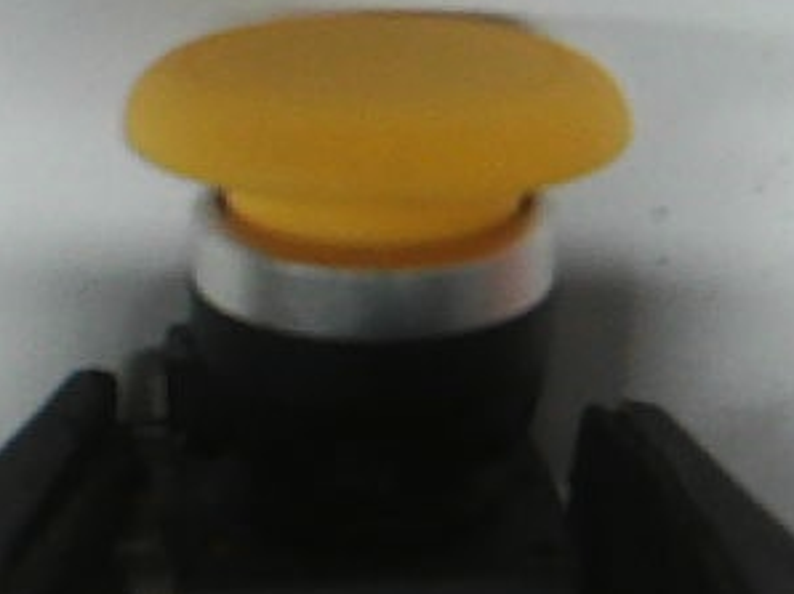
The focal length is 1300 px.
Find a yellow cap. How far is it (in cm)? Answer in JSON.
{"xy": [358, 134], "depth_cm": 10.0}
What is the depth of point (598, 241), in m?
0.122
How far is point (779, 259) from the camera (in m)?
0.124
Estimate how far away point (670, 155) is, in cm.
12.1
